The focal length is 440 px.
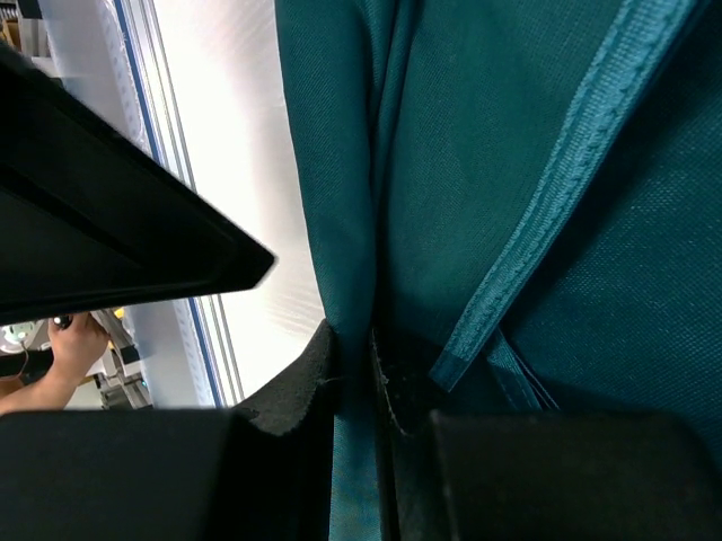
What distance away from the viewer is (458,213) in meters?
0.110

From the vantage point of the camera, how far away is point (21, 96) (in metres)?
0.096

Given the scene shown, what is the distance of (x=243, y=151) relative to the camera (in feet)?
0.678

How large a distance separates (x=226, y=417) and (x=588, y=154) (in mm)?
75

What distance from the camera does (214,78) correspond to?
21.1 centimetres

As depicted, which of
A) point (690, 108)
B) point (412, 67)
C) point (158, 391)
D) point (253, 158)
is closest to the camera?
point (690, 108)

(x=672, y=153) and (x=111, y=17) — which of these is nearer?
(x=672, y=153)

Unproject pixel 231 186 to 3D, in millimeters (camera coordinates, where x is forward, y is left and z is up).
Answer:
(230, 66, 44)

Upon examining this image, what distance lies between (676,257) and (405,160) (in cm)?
6.8

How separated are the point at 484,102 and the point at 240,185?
150 mm

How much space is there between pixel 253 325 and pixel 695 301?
0.219m

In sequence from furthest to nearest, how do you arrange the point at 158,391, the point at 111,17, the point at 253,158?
the point at 158,391 > the point at 111,17 > the point at 253,158

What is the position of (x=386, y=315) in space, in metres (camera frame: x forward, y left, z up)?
(0.140, -0.009, -0.014)

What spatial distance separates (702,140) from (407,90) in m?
0.068

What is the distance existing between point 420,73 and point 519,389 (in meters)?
0.082

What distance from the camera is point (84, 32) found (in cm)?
42.7

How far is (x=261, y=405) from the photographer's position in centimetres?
7.8

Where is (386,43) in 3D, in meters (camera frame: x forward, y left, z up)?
(0.114, -0.007, 0.059)

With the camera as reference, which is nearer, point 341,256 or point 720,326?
point 720,326

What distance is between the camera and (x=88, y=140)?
0.342 ft

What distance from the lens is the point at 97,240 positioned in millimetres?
110

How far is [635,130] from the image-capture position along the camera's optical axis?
0.075m

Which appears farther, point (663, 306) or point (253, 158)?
point (253, 158)
